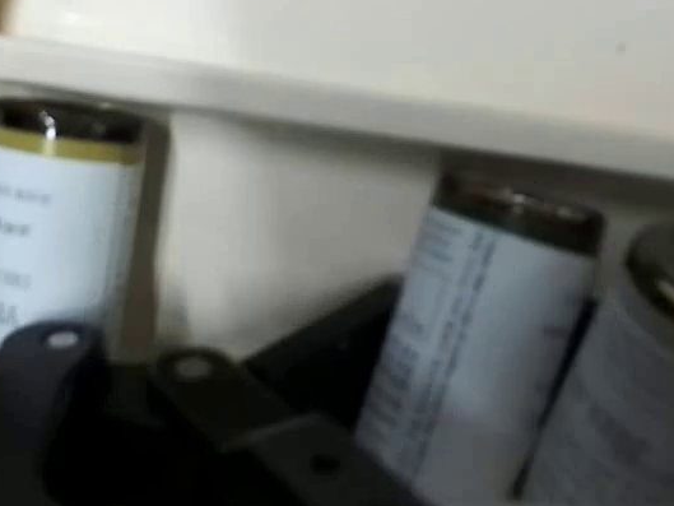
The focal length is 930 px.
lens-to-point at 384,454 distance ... 130 mm
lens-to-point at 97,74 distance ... 122 mm
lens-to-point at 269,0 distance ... 138 mm
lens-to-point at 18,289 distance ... 127 mm
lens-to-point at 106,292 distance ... 133 mm
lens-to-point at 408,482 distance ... 127 mm
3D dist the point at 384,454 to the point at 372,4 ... 65 mm
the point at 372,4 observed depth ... 138 mm
